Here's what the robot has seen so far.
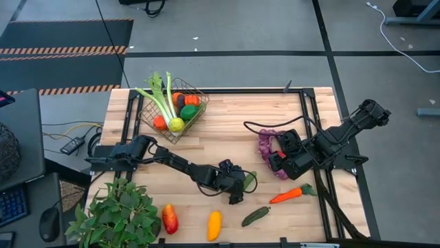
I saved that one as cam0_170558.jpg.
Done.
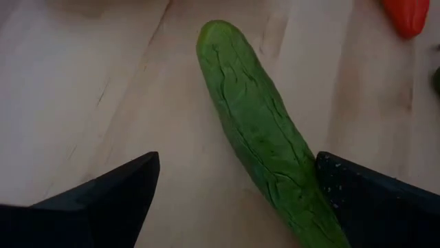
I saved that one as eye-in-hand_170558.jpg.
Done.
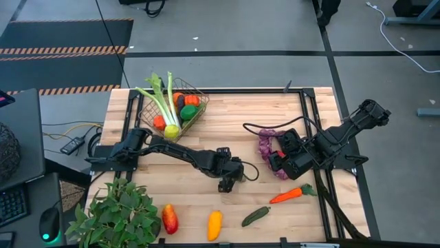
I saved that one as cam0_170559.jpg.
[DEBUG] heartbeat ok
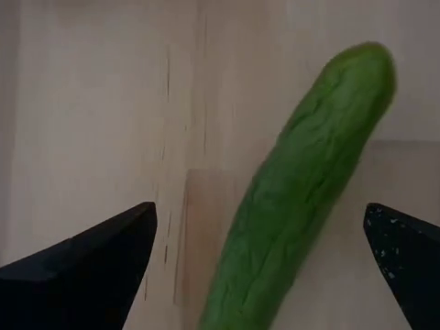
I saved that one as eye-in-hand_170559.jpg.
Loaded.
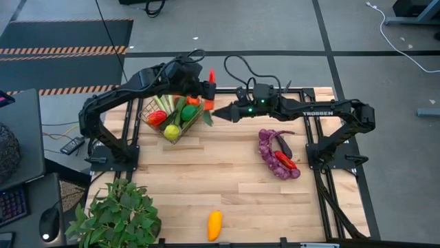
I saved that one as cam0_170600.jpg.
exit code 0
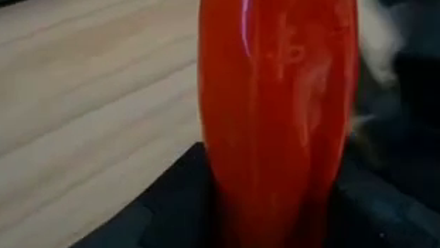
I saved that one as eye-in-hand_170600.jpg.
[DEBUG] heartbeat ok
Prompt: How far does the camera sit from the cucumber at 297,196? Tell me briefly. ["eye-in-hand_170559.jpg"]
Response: Around 11.6 cm.

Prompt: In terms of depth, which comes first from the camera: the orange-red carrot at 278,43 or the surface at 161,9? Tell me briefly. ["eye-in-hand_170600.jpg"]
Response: Going with the orange-red carrot at 278,43.

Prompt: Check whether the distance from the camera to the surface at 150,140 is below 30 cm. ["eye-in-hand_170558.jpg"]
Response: Yes.

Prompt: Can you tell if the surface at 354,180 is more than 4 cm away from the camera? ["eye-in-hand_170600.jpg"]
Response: Yes.

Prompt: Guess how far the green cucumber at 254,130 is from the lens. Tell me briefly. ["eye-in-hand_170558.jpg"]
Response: About 10.0 cm from the camera.

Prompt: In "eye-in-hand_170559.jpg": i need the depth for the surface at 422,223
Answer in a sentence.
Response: It's about 8.4 cm away.

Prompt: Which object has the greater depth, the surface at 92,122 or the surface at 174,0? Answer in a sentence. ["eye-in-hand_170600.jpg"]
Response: It would be the surface at 174,0.

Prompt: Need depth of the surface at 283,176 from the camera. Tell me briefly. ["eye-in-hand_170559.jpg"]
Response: 11.8 cm, roughly.

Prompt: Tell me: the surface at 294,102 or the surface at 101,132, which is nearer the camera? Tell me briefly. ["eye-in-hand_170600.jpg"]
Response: Looks like the surface at 294,102.

